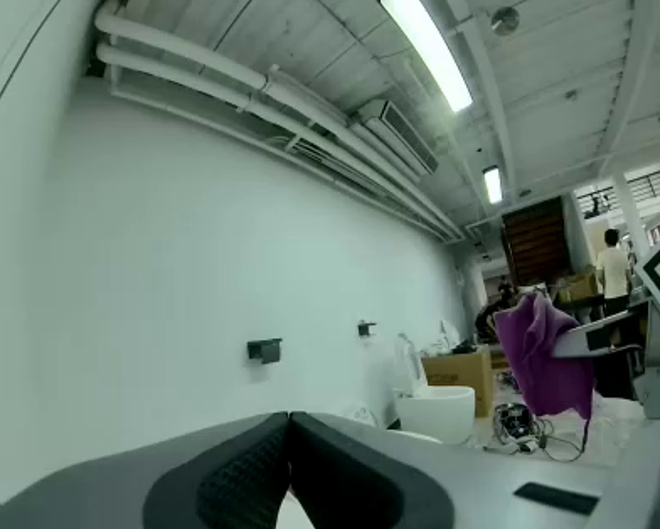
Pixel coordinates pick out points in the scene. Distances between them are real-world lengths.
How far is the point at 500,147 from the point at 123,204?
394.2cm

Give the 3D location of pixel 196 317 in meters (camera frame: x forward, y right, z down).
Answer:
(1.141, -0.666, 0.261)

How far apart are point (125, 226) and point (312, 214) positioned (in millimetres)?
1434

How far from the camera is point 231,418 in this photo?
3.654ft

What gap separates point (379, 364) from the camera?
2.321 m

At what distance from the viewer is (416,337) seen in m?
3.161

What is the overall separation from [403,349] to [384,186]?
5.612 feet

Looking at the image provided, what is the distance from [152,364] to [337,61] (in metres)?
2.255

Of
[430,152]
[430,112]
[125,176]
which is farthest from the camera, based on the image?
[430,152]

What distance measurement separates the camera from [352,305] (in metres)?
2.227

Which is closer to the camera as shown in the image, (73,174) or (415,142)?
(73,174)

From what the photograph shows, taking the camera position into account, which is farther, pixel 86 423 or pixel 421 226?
pixel 421 226

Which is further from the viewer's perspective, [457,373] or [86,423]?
[457,373]

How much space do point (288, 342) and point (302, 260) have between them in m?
0.623

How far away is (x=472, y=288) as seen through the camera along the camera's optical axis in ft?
19.942

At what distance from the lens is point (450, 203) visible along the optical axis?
439.2cm

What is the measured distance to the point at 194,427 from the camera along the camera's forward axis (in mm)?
955

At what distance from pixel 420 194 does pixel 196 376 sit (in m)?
3.057

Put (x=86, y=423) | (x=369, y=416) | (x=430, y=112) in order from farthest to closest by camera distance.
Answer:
(x=430, y=112), (x=369, y=416), (x=86, y=423)

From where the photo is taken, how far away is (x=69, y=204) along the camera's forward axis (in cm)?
78.8

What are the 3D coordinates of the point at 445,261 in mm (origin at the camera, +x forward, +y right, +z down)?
(5310, 2433, -79)

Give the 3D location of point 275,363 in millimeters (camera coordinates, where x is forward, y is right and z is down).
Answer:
(1435, -320, 594)

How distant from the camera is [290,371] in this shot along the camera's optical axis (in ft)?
4.931
